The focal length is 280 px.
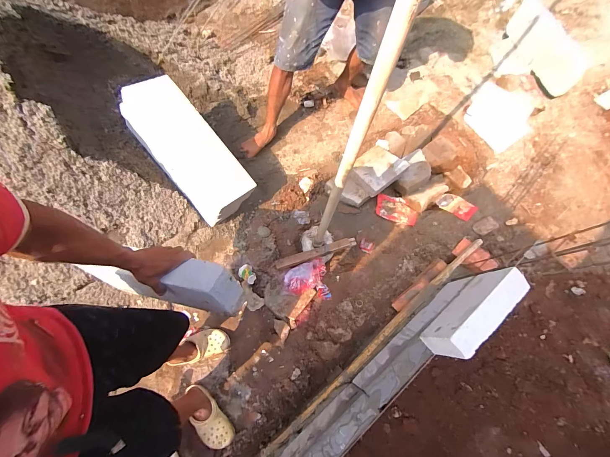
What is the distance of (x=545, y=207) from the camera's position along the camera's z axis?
4.676 feet

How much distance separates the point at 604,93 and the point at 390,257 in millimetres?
1561

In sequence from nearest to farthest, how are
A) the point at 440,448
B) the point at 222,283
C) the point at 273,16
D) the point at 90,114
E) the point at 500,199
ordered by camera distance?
the point at 222,283, the point at 440,448, the point at 90,114, the point at 500,199, the point at 273,16

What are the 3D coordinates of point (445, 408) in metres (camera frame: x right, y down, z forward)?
(0.511, 0.658, 1.023)

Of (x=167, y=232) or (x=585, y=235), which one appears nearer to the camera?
(x=167, y=232)

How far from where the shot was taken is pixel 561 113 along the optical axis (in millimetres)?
1573

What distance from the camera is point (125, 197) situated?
1053 mm

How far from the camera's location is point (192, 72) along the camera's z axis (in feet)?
4.481

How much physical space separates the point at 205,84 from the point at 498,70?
168.6 centimetres

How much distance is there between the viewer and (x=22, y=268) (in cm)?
95.1

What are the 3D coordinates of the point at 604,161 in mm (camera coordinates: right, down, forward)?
(1564, -349, 1464)

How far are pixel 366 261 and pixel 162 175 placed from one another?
3.263 ft

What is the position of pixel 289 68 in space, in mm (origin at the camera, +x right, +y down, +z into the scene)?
(-65, -660, 1158)

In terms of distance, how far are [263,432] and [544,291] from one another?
132.1cm

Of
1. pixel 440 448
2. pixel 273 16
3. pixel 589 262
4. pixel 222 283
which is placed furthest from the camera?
pixel 273 16

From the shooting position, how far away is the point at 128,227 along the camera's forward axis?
3.542 ft

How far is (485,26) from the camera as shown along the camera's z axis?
181.5cm

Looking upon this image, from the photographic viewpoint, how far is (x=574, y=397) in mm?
1018

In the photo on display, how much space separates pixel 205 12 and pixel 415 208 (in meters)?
1.561

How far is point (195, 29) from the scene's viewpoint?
5.047ft

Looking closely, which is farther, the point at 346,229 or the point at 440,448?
the point at 346,229

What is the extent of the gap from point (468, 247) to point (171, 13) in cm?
189.7

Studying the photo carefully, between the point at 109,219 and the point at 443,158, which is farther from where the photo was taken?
the point at 443,158
